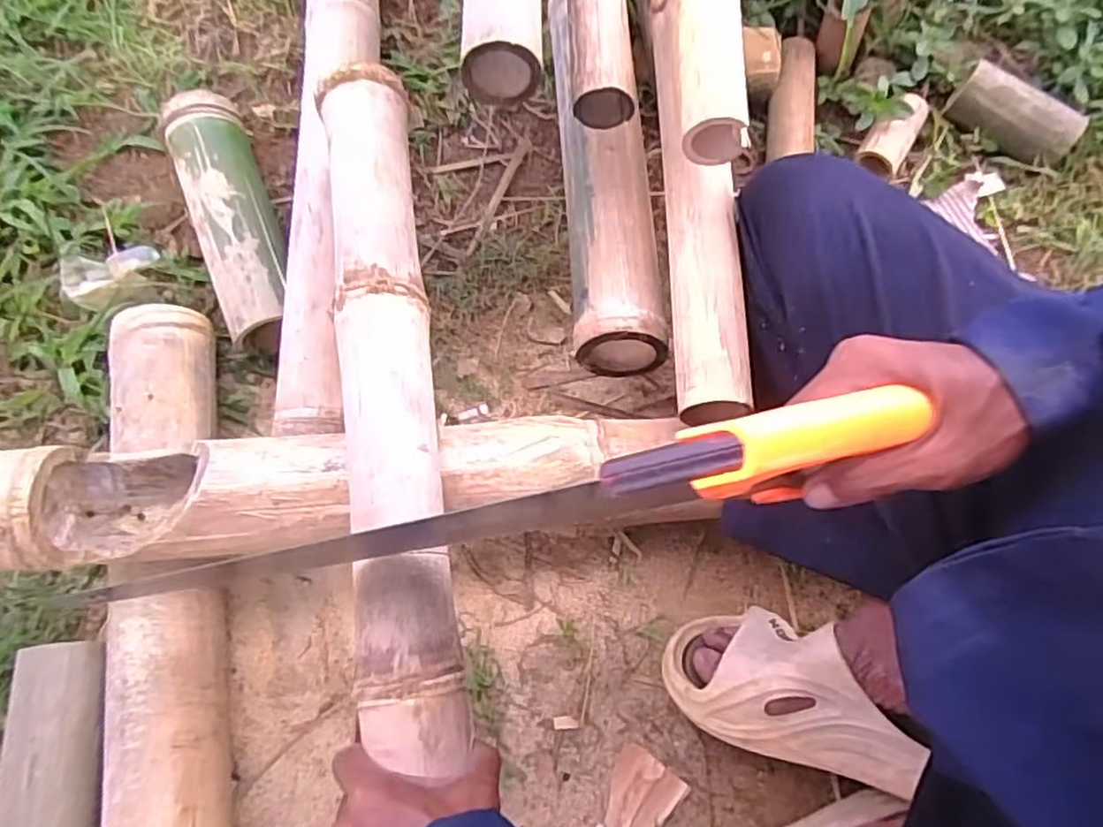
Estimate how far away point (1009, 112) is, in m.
0.762
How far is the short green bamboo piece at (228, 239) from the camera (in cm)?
71.9
